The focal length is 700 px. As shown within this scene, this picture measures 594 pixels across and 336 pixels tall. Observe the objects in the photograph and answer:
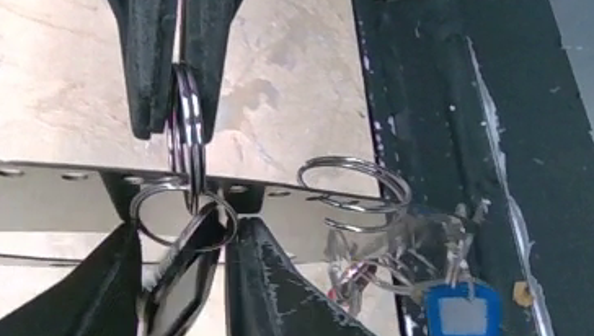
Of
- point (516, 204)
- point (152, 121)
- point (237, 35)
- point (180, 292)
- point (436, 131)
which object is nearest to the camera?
point (152, 121)

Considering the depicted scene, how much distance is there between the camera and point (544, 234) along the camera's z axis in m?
0.36

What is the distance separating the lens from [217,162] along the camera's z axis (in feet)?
1.31

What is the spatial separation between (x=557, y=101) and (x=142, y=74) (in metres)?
0.33

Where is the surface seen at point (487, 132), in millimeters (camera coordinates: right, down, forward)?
(102, -20, 391)

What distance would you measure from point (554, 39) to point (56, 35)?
31.0 cm

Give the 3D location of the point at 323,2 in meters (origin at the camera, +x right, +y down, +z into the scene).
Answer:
(0.016, -0.106, 0.445)

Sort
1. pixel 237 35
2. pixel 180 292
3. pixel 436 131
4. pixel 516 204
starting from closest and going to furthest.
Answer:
1. pixel 180 292
2. pixel 516 204
3. pixel 436 131
4. pixel 237 35

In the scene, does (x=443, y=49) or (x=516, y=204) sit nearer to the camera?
(x=516, y=204)

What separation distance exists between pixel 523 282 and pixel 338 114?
0.13 meters

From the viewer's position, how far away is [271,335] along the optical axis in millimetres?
93

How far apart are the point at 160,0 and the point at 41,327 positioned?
0.05 meters

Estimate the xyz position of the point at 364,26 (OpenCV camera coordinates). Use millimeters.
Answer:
(41, -87, 431)

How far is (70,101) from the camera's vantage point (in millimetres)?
427

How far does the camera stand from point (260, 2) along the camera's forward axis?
17.67 inches

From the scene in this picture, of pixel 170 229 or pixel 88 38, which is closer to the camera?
pixel 170 229

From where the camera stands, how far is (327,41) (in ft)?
1.42

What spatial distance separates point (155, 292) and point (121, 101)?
0.992 ft

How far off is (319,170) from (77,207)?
0.869ft

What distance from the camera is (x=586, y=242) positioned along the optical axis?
35.7 cm

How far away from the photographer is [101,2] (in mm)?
461

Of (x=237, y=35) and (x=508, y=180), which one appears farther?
(x=237, y=35)

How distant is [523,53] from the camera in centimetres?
40.8
